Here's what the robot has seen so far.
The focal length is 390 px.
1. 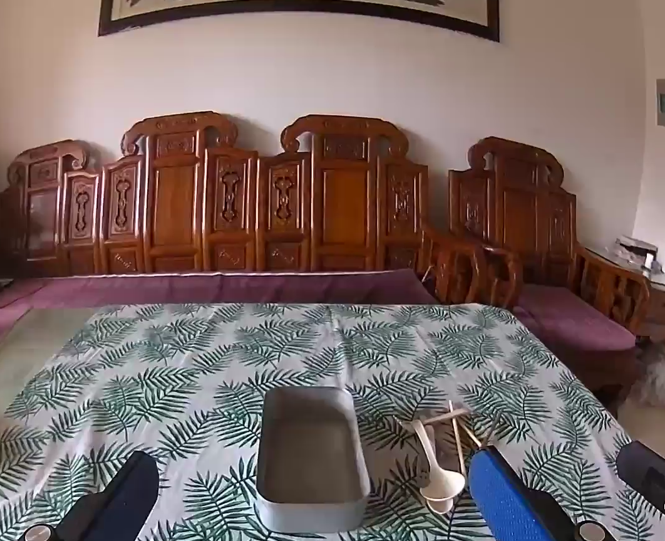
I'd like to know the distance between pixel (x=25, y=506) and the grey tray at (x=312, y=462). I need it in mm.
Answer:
393 mm.
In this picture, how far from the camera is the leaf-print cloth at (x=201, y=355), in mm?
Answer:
685 mm.
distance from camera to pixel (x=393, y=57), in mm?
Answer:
1497 mm.
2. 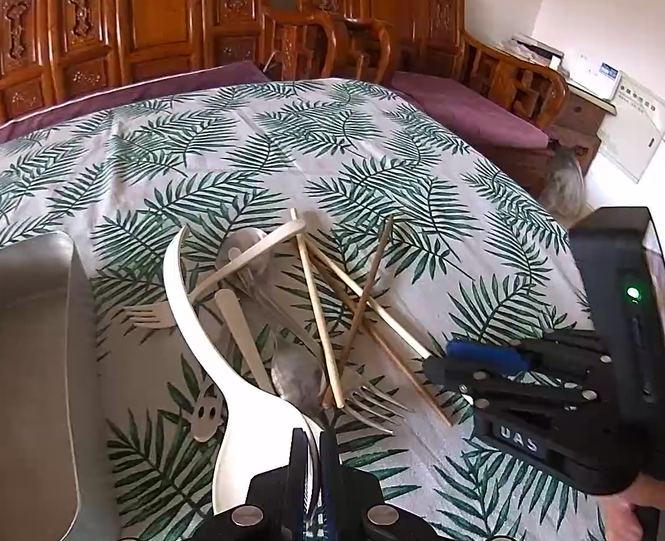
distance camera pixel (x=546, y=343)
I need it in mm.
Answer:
215 mm.
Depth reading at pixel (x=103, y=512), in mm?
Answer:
127 mm.
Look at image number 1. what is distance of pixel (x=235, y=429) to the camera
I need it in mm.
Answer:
499 mm.
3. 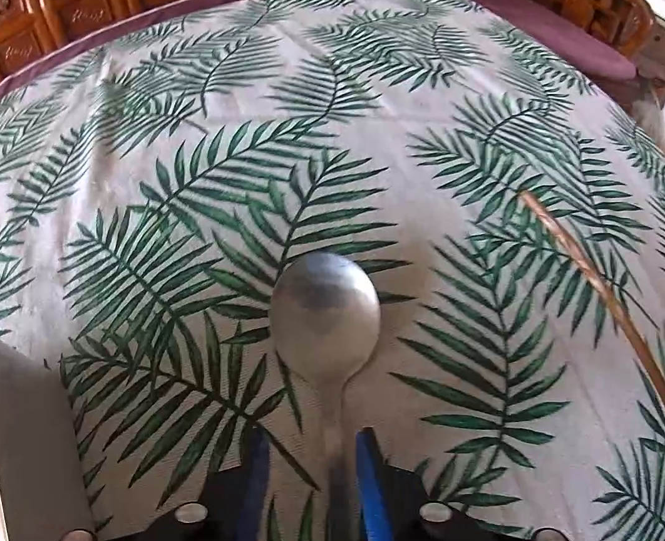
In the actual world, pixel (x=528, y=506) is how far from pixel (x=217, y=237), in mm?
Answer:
183 mm.
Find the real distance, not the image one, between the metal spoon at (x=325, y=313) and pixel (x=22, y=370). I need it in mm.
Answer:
119 mm.
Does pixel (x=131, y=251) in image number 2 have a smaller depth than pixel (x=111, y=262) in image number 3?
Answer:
No.
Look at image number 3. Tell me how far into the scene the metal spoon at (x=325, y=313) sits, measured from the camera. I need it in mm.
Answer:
142 mm.
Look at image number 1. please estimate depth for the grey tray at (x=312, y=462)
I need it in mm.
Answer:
446 mm.
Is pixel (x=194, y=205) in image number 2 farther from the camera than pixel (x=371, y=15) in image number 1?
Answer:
No.
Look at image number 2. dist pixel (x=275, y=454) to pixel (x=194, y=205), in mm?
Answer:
266 mm.
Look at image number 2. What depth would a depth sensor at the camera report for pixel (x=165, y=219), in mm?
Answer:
317 mm.
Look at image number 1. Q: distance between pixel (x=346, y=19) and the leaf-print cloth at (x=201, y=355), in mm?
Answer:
1514 mm.
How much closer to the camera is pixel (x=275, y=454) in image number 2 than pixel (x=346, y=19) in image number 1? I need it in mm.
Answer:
1302 mm.
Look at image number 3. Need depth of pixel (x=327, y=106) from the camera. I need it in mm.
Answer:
245 mm.
